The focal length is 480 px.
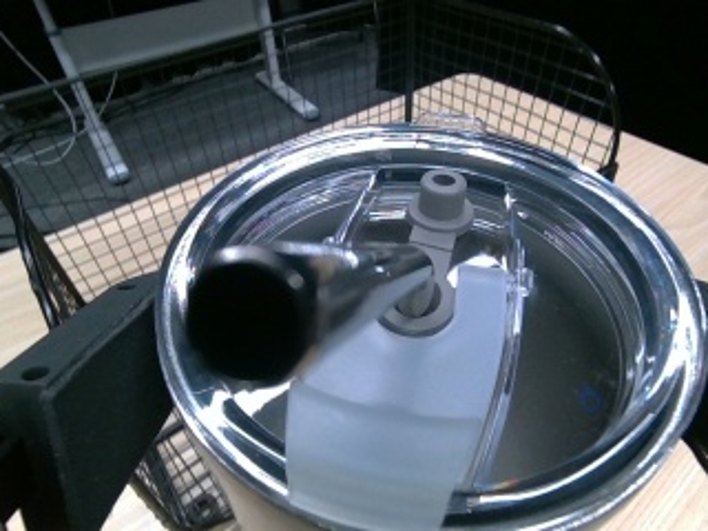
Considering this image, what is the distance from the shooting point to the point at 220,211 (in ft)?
0.32

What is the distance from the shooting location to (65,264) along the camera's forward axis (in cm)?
41.3

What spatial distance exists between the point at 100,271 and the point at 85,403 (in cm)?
37.7

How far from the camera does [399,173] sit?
0.405ft

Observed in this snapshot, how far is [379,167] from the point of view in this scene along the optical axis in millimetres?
122

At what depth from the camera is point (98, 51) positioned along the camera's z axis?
173.4cm

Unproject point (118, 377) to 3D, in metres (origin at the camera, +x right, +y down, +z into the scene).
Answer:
(-0.035, 0.017, 0.072)

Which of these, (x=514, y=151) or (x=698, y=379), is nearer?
(x=698, y=379)

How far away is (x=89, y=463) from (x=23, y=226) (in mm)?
162

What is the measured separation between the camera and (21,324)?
0.36 metres

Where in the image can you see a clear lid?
(518, 366)

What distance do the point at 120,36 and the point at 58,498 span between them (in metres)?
2.06

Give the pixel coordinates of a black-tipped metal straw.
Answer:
(266, 304)

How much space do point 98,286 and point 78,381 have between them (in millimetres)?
364

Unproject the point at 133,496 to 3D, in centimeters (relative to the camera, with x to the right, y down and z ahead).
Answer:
(-12.0, 12.7, 26.5)

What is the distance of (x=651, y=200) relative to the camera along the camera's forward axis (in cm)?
43.7

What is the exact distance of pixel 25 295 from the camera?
0.39m

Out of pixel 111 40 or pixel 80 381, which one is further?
pixel 111 40

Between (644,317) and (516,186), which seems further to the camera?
(516,186)
